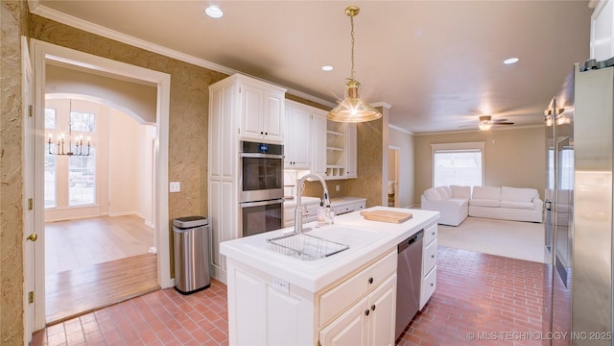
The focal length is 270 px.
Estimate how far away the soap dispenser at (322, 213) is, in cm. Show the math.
Edges: (320, 199), (322, 225)
Actual span: about 21.6 cm
Span in pixels = sqrt((322 - 320)^2 + (225 - 199)^2) = 26 px
Depth = focal length * actual span / span in pixels = 270 * 21.6 / 26 = 224.3 cm
